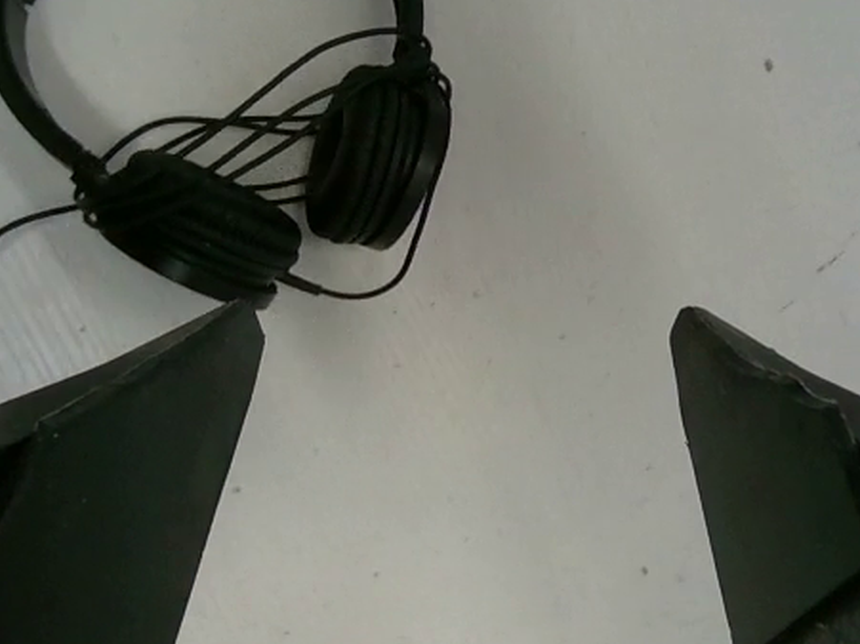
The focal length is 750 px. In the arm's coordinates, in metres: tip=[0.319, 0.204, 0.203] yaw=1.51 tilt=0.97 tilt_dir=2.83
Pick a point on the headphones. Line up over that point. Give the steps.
Headphones: pixel (214, 229)
Where the gripper would land: (337, 293)
Gap right in the picture ~ -0.050 m
Gap up in the picture ~ 0.024 m
Picture right, in the arm's axes = (cos(yaw), sin(yaw)) = (cos(1.51), sin(1.51)) = (0.061, 0.998)
Picture up, in the arm's axes = (-sin(yaw), cos(yaw)) = (-0.998, 0.061)
Move = gap right * picture right + gap up * picture up = -0.050 * (0.061, 0.998) + 0.024 * (-0.998, 0.061) = (-0.027, -0.048) m
Goal = tip + move = (0.319, 0.204) + (-0.027, -0.048) = (0.292, 0.156) m
Distance to move = sqrt((-0.027)**2 + (-0.048)**2) = 0.055 m
Lined up to begin with (within 0.02 m)? 0.055 >= 0.02, so no
